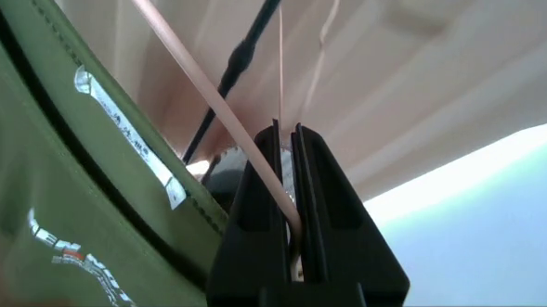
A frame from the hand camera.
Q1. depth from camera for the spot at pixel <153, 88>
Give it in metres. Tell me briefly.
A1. Looks like 0.855 m.

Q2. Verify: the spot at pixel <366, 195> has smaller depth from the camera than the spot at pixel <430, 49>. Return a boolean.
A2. False

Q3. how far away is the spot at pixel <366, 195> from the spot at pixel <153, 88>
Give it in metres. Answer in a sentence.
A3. They're about 0.907 m apart.

